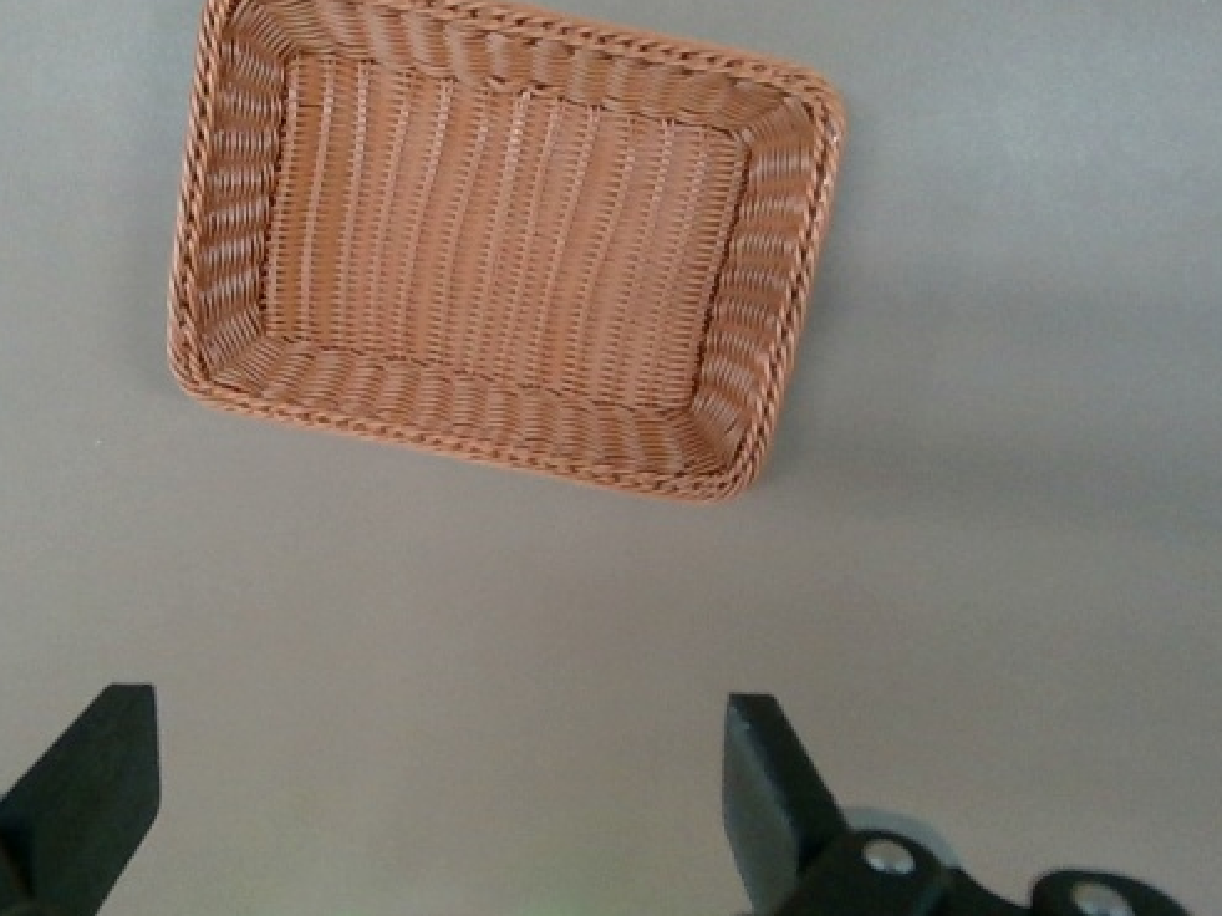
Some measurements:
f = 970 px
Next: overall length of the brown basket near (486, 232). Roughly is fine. 34 cm end to end.
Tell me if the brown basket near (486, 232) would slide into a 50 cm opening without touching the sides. Yes.
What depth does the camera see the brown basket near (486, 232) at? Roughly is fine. The camera is 58 cm from the brown basket near (486, 232).
